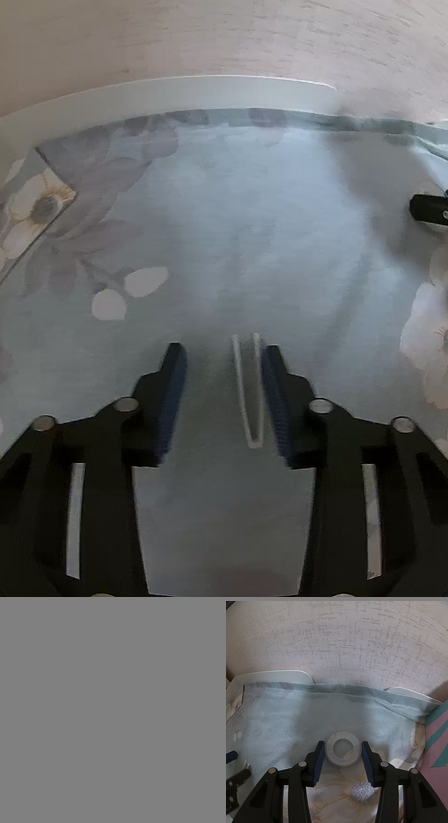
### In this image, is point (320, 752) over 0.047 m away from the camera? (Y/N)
Y

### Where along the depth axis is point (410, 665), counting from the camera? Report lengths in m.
Approximately 0.100 m

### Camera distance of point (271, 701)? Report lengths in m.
Approximately 0.176 m

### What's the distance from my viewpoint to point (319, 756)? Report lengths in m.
Approximately 0.095 m

